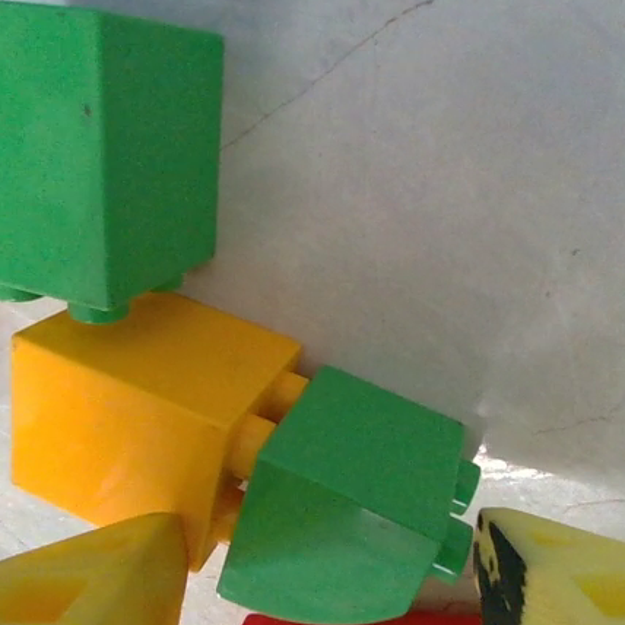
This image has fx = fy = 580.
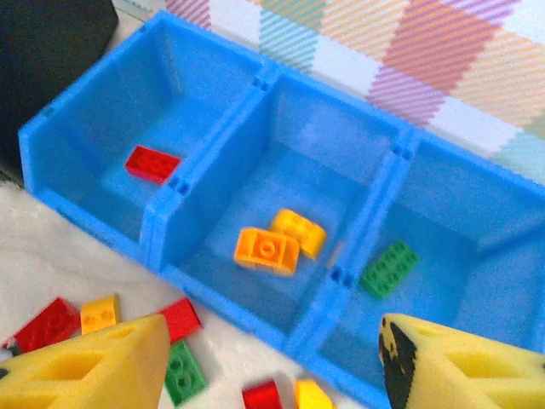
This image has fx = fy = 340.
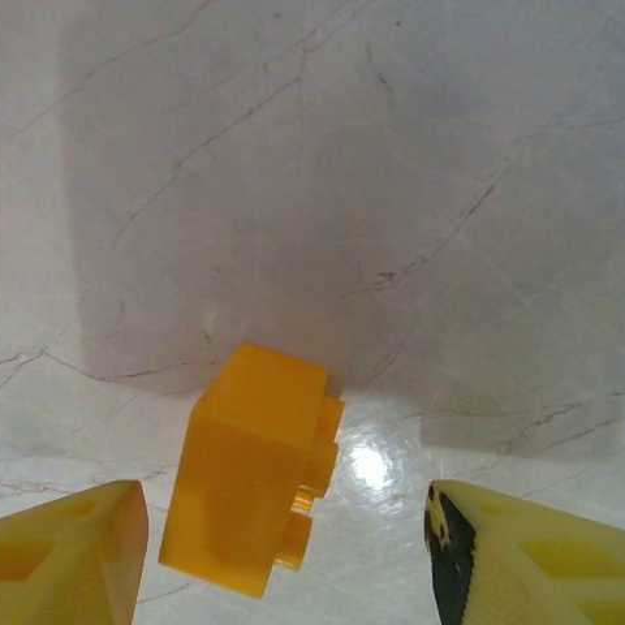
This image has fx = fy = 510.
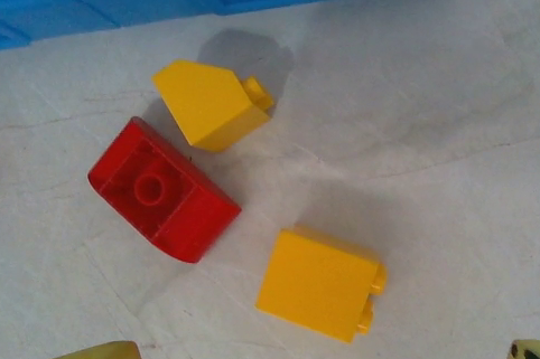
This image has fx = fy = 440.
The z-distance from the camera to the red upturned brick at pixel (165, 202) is 17.9 centimetres.
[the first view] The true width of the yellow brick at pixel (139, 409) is 4.2 centimetres.
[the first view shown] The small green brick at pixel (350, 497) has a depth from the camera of 8.0 centimetres.
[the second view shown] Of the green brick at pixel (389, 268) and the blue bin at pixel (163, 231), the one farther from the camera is the green brick.
